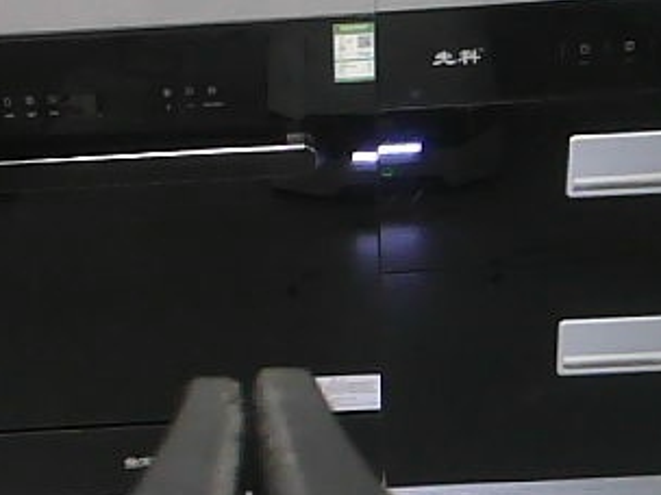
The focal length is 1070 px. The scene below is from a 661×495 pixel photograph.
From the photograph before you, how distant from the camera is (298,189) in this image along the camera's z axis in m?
1.216

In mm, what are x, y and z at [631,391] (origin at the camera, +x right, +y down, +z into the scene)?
(365, 175, 1373)

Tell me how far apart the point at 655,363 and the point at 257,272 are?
49.5cm

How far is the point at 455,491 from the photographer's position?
4.740 ft

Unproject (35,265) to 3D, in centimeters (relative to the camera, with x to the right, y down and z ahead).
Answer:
(-33.7, 2.2, 121.7)

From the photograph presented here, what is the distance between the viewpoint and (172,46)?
112.5 cm

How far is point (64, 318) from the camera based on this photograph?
4.134ft

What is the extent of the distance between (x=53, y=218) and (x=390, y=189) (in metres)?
0.380

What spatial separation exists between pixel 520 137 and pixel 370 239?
0.202 m

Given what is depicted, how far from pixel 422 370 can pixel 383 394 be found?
0.189ft

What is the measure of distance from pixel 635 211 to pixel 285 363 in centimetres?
44.4

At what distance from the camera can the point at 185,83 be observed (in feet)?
3.769

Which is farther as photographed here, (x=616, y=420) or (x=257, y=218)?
(x=616, y=420)

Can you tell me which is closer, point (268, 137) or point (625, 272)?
point (268, 137)

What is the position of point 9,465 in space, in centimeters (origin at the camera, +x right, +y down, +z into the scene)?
(-40.7, 27.8, 136.6)

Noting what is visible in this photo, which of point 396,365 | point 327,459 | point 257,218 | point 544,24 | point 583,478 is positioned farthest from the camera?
point 583,478

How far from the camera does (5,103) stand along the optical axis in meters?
1.134

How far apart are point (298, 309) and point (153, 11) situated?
0.401 meters

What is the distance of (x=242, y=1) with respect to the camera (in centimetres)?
111.5

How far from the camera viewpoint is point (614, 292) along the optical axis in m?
1.305

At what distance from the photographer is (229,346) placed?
1.314 meters

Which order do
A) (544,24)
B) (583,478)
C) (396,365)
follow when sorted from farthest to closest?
(583,478) > (396,365) > (544,24)

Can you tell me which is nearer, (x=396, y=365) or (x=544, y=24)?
(x=544, y=24)
